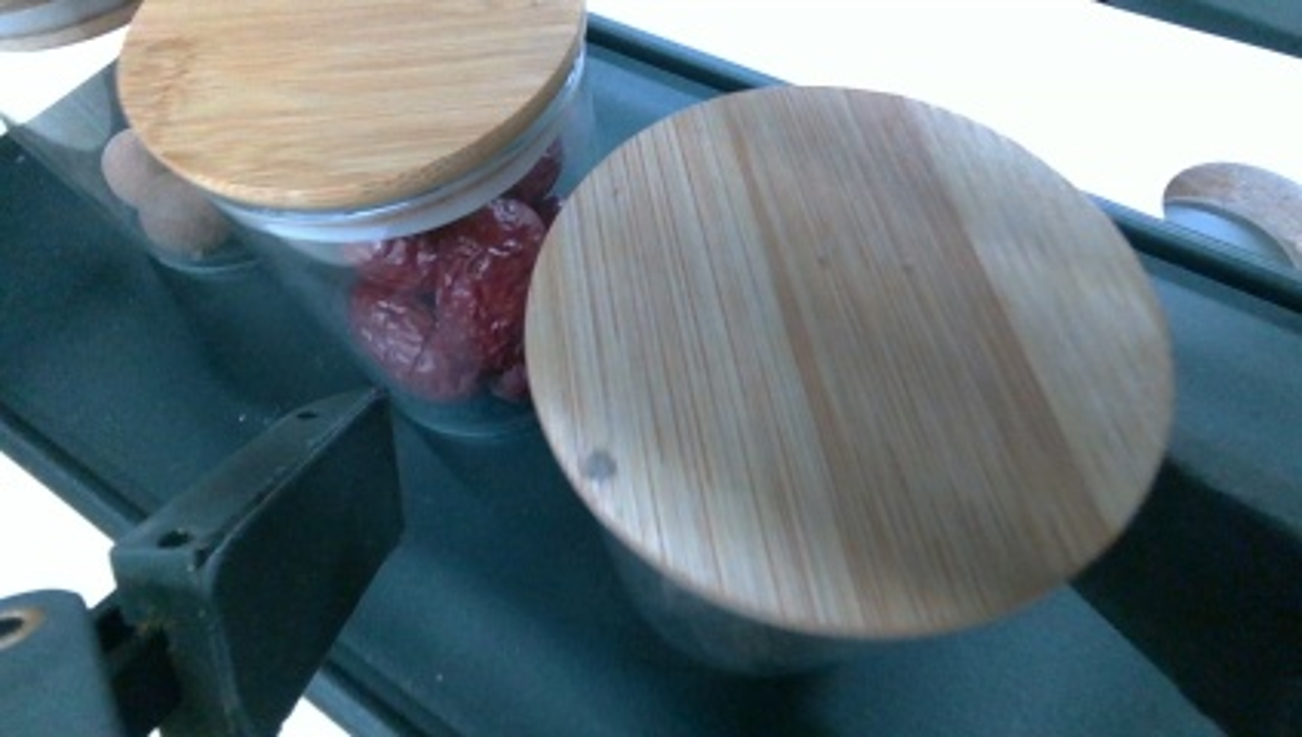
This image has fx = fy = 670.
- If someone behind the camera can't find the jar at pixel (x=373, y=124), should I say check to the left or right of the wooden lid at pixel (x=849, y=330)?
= left
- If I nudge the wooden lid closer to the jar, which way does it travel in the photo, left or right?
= left
